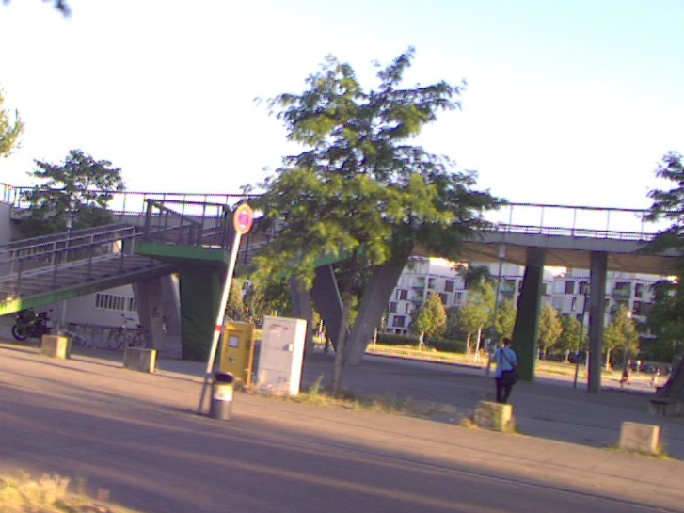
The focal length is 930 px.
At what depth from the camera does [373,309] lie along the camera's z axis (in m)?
43.6

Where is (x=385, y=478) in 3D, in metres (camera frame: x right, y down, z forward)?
(0.47, 2.44, 10.63)

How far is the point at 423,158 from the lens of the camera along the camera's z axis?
2081cm

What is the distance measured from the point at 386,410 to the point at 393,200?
4.04 metres

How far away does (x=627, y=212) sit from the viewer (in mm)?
39359

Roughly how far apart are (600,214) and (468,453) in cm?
2769

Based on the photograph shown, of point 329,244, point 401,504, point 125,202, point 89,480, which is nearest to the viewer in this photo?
point 89,480

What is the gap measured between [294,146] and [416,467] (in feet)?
39.2

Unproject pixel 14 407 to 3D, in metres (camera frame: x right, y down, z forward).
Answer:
(-4.57, 2.02, 12.38)

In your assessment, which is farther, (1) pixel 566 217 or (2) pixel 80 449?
(1) pixel 566 217

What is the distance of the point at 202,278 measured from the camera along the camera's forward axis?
27.9m

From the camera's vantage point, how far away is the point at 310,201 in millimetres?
22275

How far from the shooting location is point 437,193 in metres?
20.2

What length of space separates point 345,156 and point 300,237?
3169 mm

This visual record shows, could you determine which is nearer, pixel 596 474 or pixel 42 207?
pixel 596 474

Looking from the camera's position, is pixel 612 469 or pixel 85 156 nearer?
pixel 612 469

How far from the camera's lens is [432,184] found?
2082 centimetres

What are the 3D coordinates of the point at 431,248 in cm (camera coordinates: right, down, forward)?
(179, -14, 2010)

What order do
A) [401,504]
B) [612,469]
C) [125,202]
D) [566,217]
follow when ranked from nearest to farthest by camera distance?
1. [401,504]
2. [612,469]
3. [566,217]
4. [125,202]

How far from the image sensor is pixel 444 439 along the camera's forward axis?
15.1 m

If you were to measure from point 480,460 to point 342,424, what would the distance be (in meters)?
3.07

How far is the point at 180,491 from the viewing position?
27.6 ft

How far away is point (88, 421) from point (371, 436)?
4466 millimetres
